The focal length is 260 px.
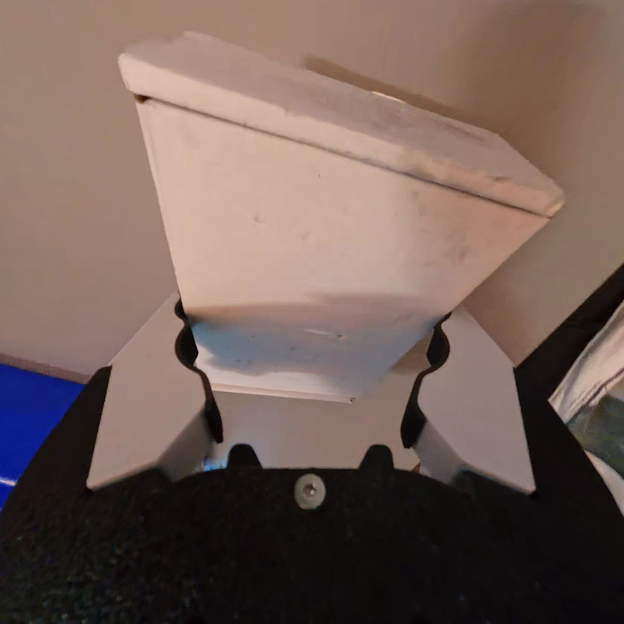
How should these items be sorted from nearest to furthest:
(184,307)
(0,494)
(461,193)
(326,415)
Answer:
(461,193)
(184,307)
(326,415)
(0,494)

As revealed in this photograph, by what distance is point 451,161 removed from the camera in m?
0.06

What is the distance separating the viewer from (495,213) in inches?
2.80

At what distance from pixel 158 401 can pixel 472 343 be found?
10.2cm

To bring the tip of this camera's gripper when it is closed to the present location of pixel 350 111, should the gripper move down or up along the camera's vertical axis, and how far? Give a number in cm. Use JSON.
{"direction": "up", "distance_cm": 3.8}

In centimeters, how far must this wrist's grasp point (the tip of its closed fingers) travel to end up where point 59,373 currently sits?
33.3

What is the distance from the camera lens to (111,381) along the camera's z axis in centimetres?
7.7

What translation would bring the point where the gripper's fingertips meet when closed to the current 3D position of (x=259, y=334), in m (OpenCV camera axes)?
(-0.023, 0.025, -0.036)

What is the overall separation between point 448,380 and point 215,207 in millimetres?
84

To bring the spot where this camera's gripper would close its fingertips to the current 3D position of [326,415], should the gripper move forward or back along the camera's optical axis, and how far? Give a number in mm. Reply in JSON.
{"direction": "forward", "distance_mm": 125}

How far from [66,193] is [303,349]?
0.677ft

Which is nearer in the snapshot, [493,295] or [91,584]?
[91,584]

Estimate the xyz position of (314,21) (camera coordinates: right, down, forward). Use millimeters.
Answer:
(1, -139, 125)

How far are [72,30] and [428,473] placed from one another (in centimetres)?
25.6

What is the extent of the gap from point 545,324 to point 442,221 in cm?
18.2

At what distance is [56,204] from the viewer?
0.19m

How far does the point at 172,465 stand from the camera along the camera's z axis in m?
0.06

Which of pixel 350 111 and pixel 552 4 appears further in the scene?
pixel 552 4

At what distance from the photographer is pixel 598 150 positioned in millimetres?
137

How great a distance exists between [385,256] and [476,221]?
0.03 m

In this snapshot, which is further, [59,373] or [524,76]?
[59,373]

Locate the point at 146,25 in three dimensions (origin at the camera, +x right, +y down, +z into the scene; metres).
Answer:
(-0.084, -0.146, 0.133)

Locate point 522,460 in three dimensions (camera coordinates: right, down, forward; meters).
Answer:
(0.047, 0.033, 0.059)

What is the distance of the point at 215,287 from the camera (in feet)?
0.31

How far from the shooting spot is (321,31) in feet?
0.42

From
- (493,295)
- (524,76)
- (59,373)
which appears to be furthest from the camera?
(59,373)

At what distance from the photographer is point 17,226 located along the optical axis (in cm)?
20.4
